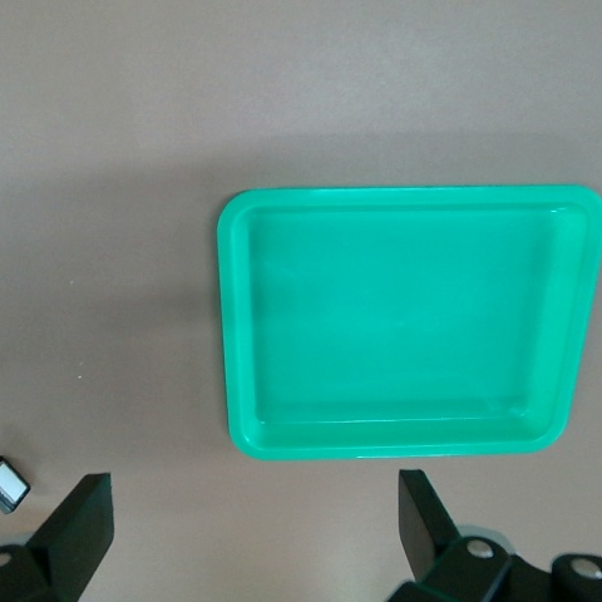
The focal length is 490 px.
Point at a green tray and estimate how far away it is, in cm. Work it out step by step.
Position in the image: (403, 322)
Edges: (223, 325), (587, 319)
Apparent size = sqrt((587 - 223)**2 + (325 - 319)**2) = 364 px
Actual size ~ 33.1 cm
Distance from the camera = focal length * actual size / apparent size = 490 * 33.1 / 364 = 44.6 cm
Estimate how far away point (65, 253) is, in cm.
43.5
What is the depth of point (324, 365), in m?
0.475
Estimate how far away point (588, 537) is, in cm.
55.2
